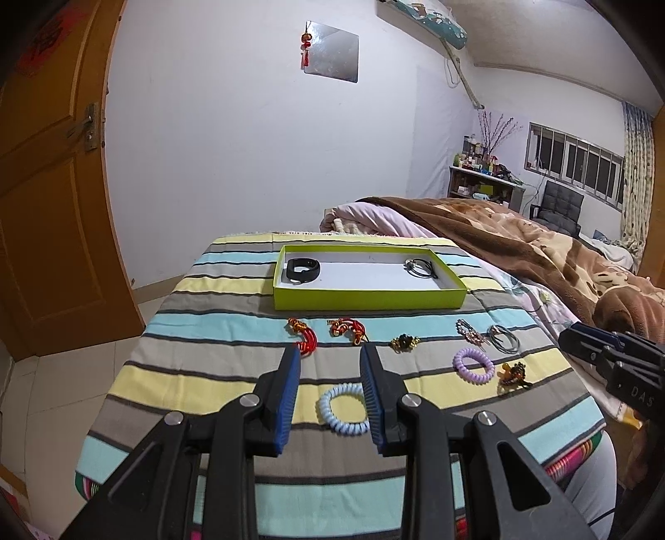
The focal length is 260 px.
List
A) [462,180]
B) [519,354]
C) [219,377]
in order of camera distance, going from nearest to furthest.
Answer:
1. [219,377]
2. [519,354]
3. [462,180]

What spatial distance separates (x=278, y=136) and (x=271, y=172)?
20.9 cm

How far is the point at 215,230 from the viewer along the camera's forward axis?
4.163ft

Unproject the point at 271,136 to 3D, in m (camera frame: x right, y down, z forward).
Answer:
(-0.302, -0.801, 1.180)

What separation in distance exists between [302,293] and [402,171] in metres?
1.87

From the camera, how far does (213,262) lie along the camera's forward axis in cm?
44.1

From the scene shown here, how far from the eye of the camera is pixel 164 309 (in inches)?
12.24

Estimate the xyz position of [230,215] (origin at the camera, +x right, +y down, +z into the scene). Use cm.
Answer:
(-52.3, -37.8, 127.7)

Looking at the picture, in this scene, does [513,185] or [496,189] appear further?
[496,189]

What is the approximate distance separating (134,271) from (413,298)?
4.491ft

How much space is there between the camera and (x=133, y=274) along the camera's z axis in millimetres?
1079

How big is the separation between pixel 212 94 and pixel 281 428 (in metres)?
1.39

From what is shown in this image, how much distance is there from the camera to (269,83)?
3.311 ft

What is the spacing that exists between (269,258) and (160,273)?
106.6 centimetres

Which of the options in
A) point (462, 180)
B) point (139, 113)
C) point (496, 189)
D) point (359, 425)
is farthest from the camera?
point (462, 180)

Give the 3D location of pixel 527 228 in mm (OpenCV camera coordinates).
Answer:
(975, -279, 943)

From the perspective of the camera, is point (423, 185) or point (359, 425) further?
point (423, 185)

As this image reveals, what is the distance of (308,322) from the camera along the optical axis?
12.37 inches

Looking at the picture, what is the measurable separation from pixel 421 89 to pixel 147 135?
1.97m

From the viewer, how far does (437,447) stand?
0.06 metres

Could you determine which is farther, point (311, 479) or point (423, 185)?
point (423, 185)

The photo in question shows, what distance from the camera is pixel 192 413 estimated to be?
185 mm

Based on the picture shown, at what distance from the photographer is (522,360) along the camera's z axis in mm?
252
